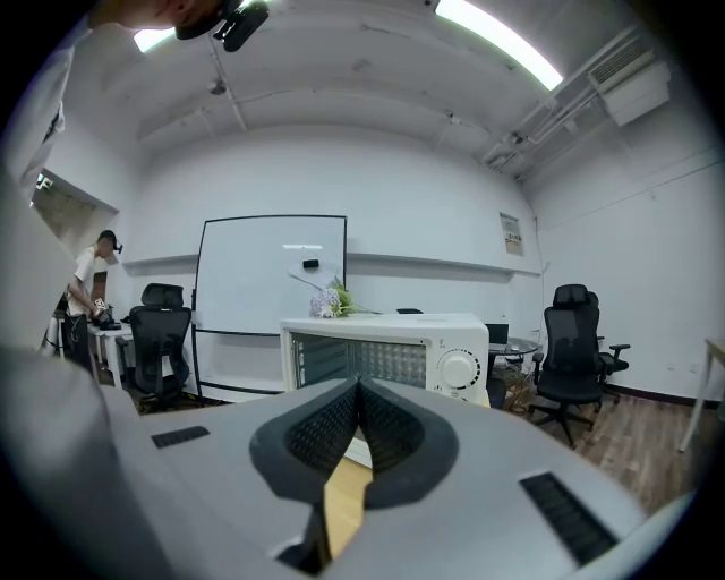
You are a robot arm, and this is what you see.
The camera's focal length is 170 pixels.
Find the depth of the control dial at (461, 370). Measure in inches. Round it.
7
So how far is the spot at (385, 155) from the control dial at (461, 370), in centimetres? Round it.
201
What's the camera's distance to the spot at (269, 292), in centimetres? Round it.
109
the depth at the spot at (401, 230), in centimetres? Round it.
144
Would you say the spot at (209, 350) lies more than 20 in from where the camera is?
yes
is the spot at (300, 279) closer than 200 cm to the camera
yes
